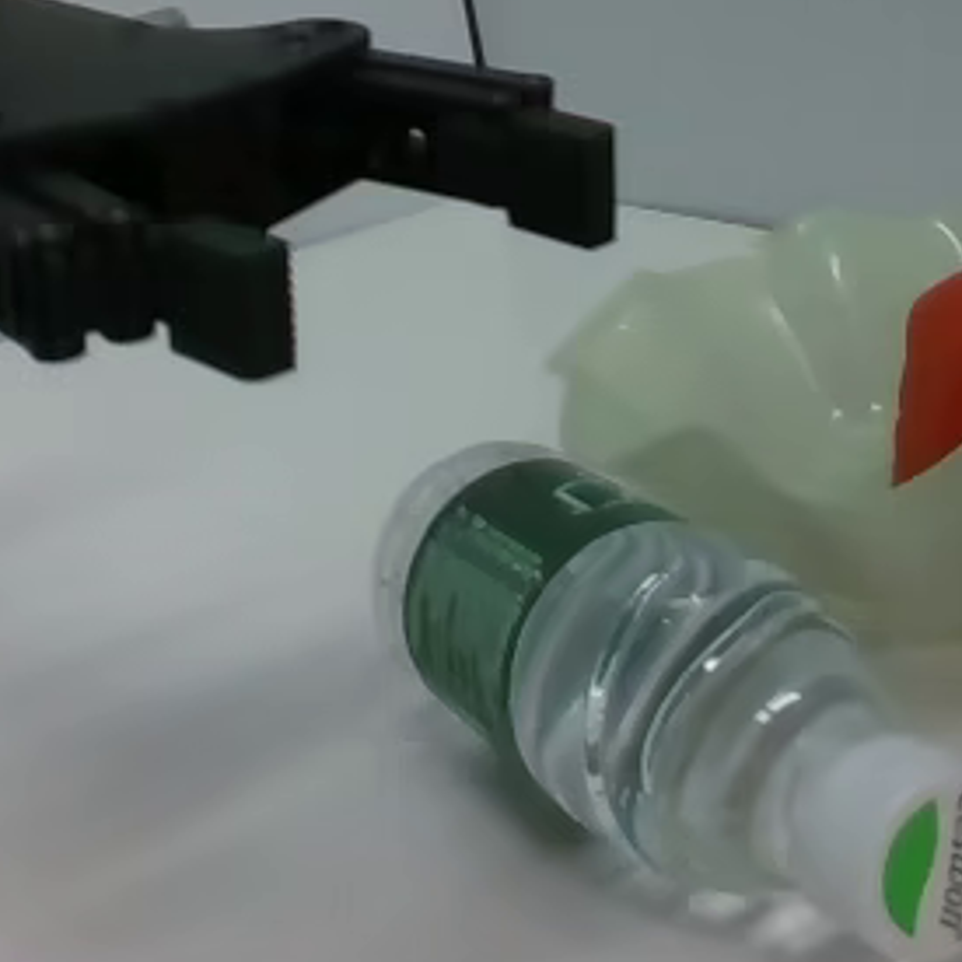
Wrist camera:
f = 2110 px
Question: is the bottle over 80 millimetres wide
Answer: No

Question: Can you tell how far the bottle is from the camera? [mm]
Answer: Approx. 371 millimetres

